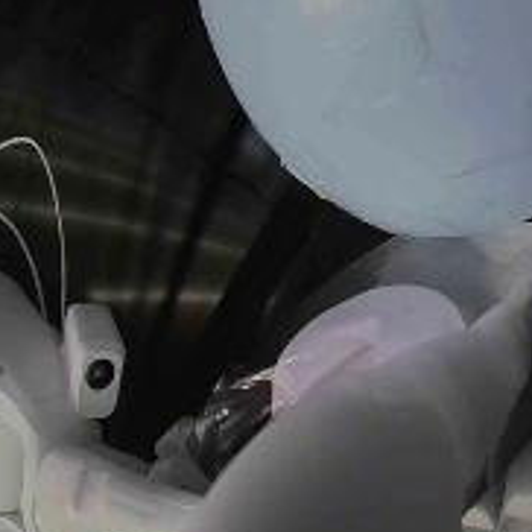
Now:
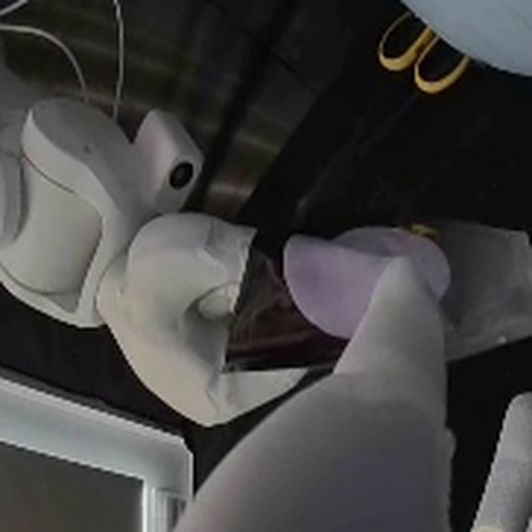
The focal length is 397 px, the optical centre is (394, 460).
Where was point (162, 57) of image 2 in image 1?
[121, 181]
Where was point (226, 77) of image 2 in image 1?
[184, 196]
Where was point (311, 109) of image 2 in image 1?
[267, 220]
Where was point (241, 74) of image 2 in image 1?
[198, 192]
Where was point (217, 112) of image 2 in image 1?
[178, 231]
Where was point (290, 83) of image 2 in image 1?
[246, 196]
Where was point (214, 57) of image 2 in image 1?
[172, 177]
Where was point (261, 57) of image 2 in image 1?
[216, 173]
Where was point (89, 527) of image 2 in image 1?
out of view
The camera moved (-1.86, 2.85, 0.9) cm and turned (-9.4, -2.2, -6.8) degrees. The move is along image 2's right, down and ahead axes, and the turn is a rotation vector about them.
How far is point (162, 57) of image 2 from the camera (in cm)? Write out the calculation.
Match in image 1: (121, 181)
Lens distortion: too large to triangulate
Estimated depth ≈ 75.7 cm
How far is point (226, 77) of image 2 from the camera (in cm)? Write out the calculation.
Match in image 1: (184, 196)
Lens distortion: too large to triangulate
Estimated depth ≈ 87.1 cm
